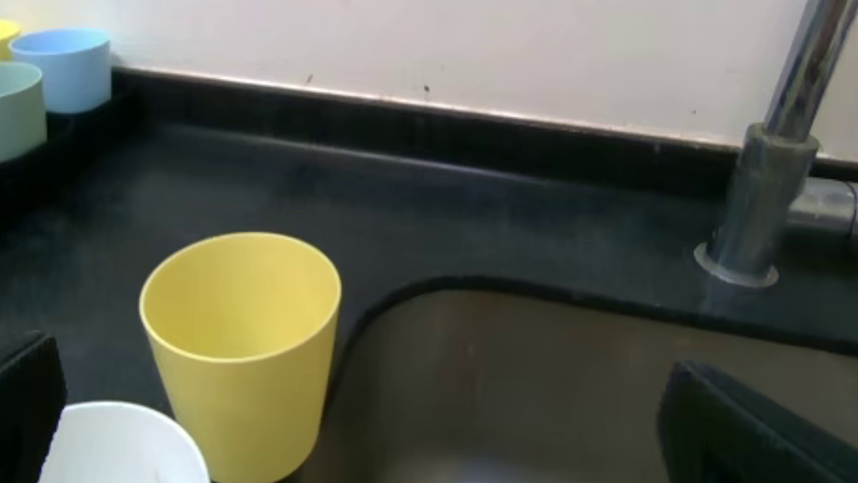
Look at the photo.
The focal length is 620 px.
### If someone said the camera shows the faucet on the gripper's left, would you disagree or agree?
A. disagree B. agree
A

### Which side of the photo is the faucet not on, right or left?
A. left B. right
A

### First claim: the faucet is nearer the camera than the white cup @ (x=123, y=449). Second claim: the white cup @ (x=123, y=449) is nearer the camera than the faucet. Which is false, the second claim or the first claim?
A. the first claim B. the second claim
A

### Relative to the white cup @ (x=123, y=449), does the gripper go away from or toward it when sliding slightly left in the camera's view?
A. away from B. toward
B

### Is 'go left' good advice for getting the gripper to the white cup @ (x=123, y=449), judging by the camera view?
A. yes B. no
A

### If the camera faces along -z, as in OpenGL, which would have the smaller z coordinate, the white cup @ (x=123, y=449) or the faucet?
A. the white cup B. the faucet
B

